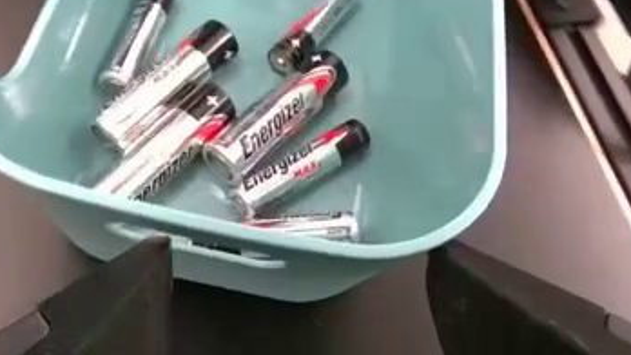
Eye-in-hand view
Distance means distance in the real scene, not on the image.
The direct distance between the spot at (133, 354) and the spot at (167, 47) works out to 120 mm.
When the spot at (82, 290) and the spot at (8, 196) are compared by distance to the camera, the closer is the spot at (82, 290).
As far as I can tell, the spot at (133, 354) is 81 mm from the camera.
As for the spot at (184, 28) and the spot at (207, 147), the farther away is the spot at (184, 28).
